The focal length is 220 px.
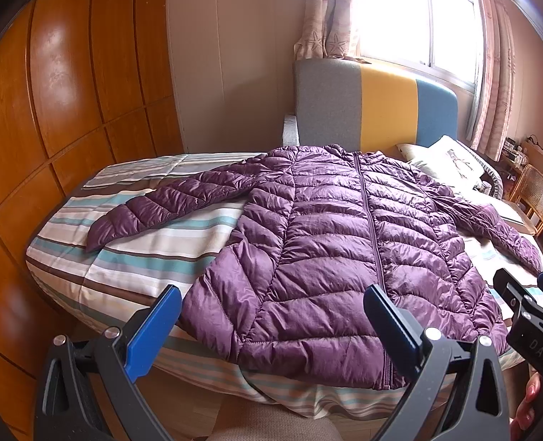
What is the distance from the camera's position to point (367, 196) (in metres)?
0.43

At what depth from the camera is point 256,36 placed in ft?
3.49

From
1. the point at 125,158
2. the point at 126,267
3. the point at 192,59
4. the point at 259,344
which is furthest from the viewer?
the point at 192,59

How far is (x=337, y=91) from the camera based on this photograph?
100.5 cm

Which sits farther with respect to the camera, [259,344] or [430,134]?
[430,134]

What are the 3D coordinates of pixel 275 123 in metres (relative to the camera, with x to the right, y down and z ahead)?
(0.034, -0.690, 1.457)

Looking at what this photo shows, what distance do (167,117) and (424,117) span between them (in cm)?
173.0

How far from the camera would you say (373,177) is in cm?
48.1

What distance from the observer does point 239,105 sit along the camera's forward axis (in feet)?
4.61

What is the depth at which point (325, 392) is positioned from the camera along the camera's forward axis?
0.18 m

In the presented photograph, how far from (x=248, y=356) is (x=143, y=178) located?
0.58 metres

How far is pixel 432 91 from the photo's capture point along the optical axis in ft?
2.95

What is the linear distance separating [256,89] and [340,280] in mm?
1461

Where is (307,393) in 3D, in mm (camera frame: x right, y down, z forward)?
(40, 188, 182)

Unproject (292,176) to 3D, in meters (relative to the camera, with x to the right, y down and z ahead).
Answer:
(0.044, -0.095, 0.466)

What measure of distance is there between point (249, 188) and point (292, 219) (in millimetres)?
130

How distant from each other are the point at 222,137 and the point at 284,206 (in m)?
1.41

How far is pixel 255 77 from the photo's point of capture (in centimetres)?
126.5

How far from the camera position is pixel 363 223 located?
342 millimetres

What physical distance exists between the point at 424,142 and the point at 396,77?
1.419 ft

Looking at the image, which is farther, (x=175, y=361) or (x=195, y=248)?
(x=195, y=248)

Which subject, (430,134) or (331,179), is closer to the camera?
(331,179)

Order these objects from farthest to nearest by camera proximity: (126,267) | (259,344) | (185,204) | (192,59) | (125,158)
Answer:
(192,59) → (125,158) → (185,204) → (126,267) → (259,344)
